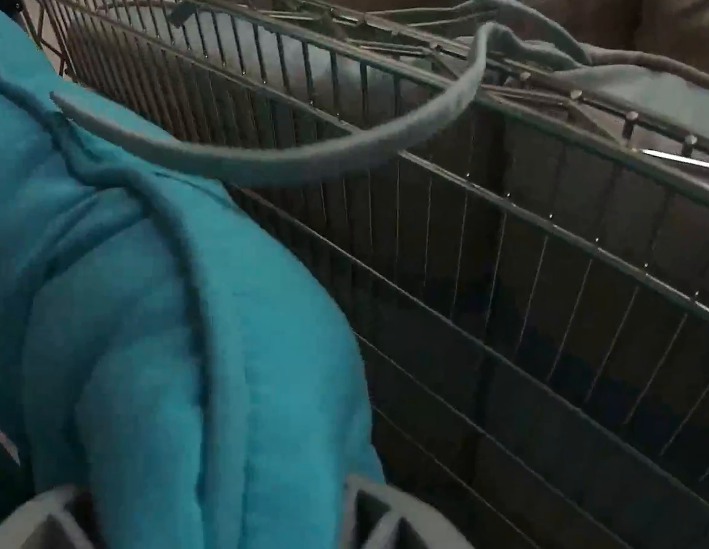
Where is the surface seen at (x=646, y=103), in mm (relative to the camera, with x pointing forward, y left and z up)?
(238, -113, 65)

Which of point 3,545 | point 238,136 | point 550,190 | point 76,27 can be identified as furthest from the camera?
point 76,27

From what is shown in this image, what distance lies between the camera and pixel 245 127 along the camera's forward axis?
0.38 meters

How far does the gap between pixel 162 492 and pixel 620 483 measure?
288 millimetres

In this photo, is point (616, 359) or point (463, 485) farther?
point (463, 485)

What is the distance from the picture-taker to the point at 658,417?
0.26 metres

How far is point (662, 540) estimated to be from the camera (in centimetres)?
30.1

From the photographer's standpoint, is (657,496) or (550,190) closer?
(550,190)

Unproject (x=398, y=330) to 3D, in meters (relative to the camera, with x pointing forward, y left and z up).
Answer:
(0.388, -0.030, -0.034)

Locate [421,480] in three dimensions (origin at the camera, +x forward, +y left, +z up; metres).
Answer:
(0.484, -0.058, -0.164)

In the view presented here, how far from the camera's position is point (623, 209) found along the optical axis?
0.720 ft

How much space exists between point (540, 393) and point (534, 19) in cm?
17.9

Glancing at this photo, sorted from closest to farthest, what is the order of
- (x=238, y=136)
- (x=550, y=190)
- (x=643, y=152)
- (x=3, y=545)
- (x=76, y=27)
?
(x=3, y=545) → (x=643, y=152) → (x=550, y=190) → (x=238, y=136) → (x=76, y=27)

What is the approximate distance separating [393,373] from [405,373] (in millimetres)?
18

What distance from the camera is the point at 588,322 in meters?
0.27

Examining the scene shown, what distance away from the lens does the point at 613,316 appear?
9.97 inches

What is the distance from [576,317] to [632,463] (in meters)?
0.08

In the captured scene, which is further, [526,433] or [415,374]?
[415,374]

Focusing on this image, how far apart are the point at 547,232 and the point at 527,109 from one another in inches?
2.47

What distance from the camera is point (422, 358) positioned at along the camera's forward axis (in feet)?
1.26

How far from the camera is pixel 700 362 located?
23.1 centimetres

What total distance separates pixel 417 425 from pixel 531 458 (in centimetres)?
10.2

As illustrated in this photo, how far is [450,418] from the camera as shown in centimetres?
40.0
